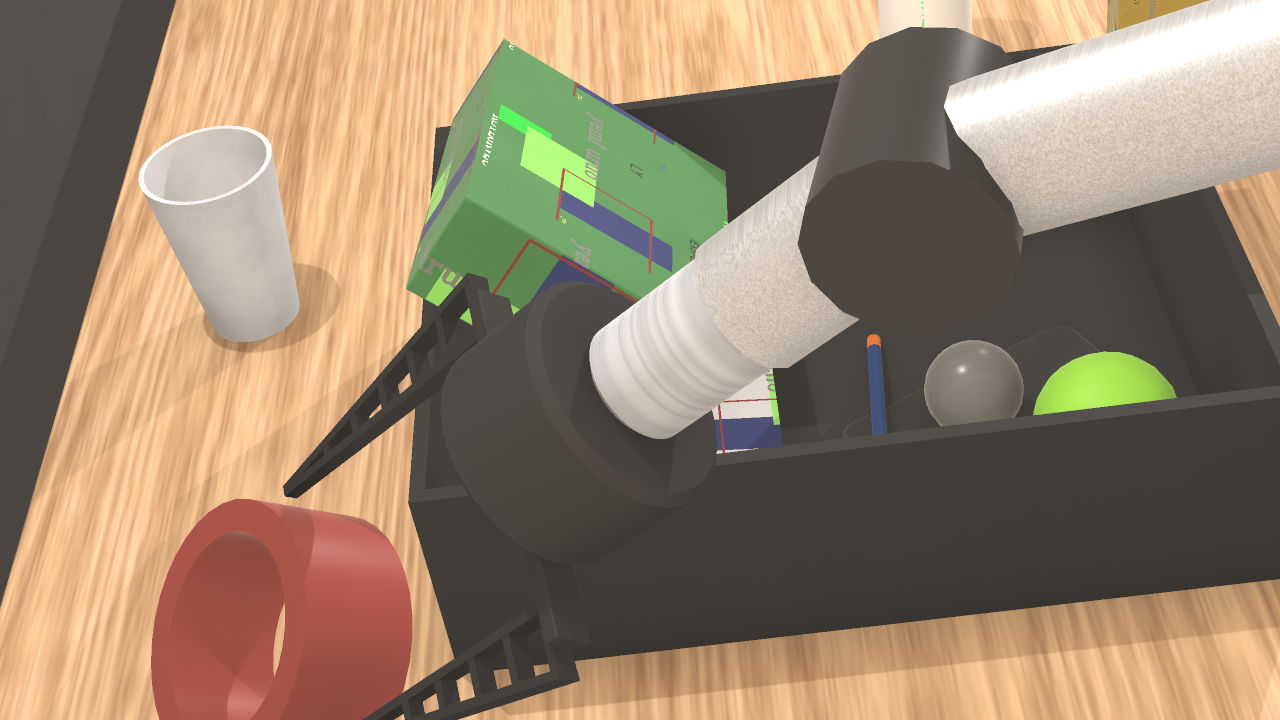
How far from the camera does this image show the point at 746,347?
22.02 inches

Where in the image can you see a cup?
(226, 228)

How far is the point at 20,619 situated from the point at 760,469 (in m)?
0.42

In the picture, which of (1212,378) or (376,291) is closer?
(1212,378)

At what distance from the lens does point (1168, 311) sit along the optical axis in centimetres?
104.6

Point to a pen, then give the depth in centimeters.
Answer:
(876, 385), 101.6 centimeters

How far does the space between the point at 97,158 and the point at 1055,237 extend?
0.78 metres

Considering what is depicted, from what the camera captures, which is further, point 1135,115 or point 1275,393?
point 1275,393

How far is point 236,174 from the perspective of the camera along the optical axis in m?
1.14

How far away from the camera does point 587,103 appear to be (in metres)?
1.03

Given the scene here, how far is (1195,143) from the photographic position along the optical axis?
1.551 ft

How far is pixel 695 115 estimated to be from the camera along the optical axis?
1.07m

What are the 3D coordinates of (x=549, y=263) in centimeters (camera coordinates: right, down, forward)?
(-4.1, -4.4, 86.9)

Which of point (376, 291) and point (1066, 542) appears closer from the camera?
point (1066, 542)

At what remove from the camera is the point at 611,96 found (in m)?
1.30

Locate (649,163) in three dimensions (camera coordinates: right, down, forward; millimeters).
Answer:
(5, -105, 1014)

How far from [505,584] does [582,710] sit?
72 millimetres

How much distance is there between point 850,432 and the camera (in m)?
1.00

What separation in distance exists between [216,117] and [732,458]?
0.64 m
